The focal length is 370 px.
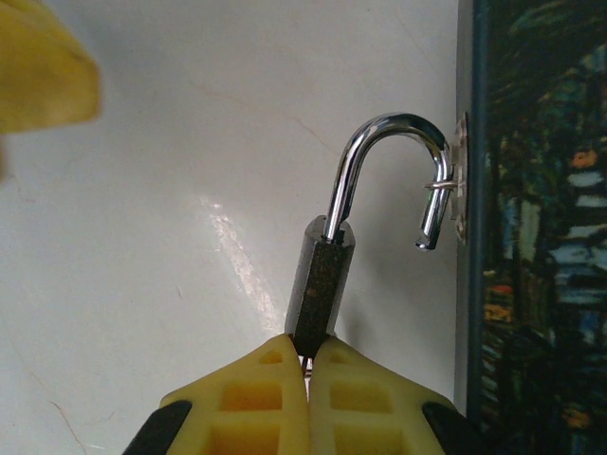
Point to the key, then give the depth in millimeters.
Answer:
(306, 362), 79 millimeters

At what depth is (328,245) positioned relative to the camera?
0.08 m

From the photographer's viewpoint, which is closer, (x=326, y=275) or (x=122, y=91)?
(x=326, y=275)

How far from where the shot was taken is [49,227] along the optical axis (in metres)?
0.19

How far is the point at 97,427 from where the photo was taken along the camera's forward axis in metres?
0.18

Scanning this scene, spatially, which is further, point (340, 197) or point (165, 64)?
point (165, 64)

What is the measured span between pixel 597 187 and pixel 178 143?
0.477ft

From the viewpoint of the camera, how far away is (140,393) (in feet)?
0.57

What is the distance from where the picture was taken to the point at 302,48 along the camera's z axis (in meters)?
0.14

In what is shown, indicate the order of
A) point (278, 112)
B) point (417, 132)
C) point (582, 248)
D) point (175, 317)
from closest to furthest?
1. point (582, 248)
2. point (417, 132)
3. point (278, 112)
4. point (175, 317)

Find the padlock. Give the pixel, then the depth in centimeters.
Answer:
(321,284), 8.4 centimeters

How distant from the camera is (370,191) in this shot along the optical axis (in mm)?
133

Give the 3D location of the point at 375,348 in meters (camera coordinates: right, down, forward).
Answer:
(0.027, 0.044, 0.136)

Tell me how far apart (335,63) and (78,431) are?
215 mm

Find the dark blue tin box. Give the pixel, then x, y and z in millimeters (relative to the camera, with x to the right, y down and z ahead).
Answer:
(531, 237), at (33, 1, 53)

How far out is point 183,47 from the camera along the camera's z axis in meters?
0.15

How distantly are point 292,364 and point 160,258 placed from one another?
10.8cm

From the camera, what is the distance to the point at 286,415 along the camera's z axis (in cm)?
6.0

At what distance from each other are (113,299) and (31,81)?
108 millimetres

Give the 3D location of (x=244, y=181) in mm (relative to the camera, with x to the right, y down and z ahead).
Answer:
(-23, -18, 149)
